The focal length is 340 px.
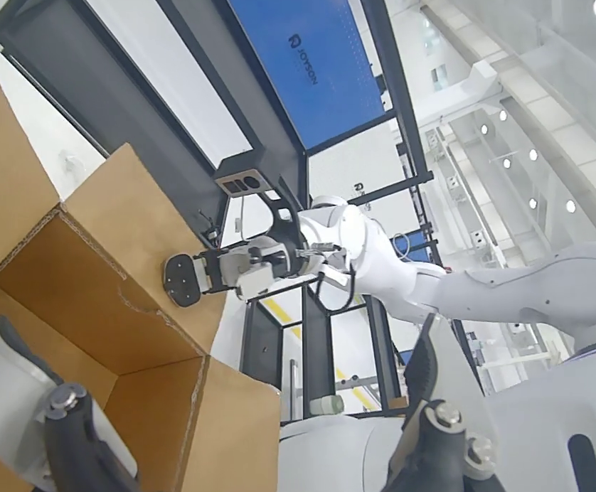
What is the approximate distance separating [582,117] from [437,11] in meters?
3.080

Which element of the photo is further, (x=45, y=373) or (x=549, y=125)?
(x=549, y=125)

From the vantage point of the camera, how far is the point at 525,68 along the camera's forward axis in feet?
19.214

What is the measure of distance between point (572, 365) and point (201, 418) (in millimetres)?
415

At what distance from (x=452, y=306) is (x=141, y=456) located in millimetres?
492

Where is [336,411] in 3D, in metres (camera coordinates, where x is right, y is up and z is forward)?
(0.187, -0.764, 1.511)

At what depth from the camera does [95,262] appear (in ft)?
0.996

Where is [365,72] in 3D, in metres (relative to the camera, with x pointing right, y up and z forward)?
(0.494, 1.289, 2.809)

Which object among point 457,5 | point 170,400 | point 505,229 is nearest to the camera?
point 170,400

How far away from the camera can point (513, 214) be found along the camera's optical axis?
5172mm

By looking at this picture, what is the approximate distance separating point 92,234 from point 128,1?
2267 mm

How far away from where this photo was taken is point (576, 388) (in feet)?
1.149

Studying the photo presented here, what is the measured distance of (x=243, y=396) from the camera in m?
0.395

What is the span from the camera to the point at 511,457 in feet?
1.177

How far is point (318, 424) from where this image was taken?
0.582 m

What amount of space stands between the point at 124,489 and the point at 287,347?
2345 millimetres

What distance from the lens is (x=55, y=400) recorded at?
0.216 feet

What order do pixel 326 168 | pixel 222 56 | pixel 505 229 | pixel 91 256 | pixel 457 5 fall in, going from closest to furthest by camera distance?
pixel 91 256 → pixel 222 56 → pixel 326 168 → pixel 505 229 → pixel 457 5

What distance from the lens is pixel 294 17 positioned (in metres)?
2.494

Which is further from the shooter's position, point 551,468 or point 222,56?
point 222,56

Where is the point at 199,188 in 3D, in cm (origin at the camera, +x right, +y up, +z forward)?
(-35.0, 20.6, 122.5)

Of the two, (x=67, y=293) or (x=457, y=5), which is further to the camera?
(x=457, y=5)

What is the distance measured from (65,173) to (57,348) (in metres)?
0.257
